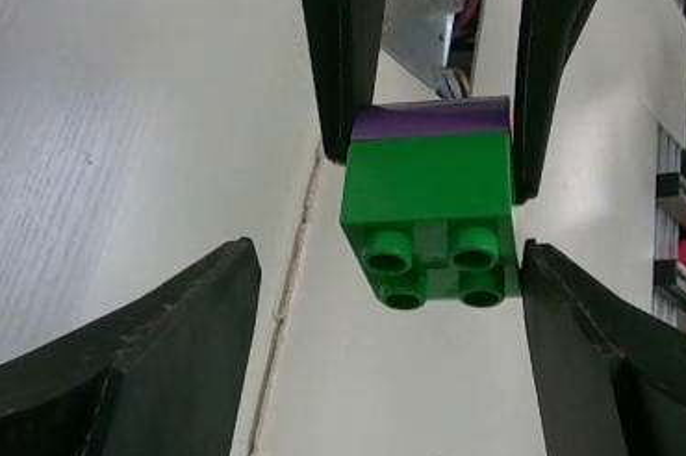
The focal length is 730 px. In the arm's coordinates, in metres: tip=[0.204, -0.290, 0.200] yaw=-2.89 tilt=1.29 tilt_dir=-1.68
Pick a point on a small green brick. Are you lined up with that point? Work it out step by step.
Small green brick: pixel (431, 199)
Where the gripper would land if lowered vertically: (385, 258)
Offset right in the picture ~ -0.009 m, ignoring height (the point only appears right of the landing spot because of the viewpoint)
Offset up in the picture ~ 0.008 m
Picture right, in the arm's axes = (cos(yaw), sin(yaw)) = (cos(-2.89), sin(-2.89)) = (-0.969, -0.249)
Picture up, in the arm's axes = (-sin(yaw), cos(yaw)) = (0.249, -0.969)
Move = offset right * picture right + offset up * picture up = -0.009 * (-0.969, -0.249) + 0.008 * (0.249, -0.969) = (0.011, -0.006) m
New position = tip + move = (0.204, -0.290) + (0.011, -0.006) = (0.215, -0.296) m
Distance to move = sqrt(0.011**2 + (-0.006)**2) = 0.013 m
Lined up (within 0.02 m)? 0.013 < 0.02, so yes
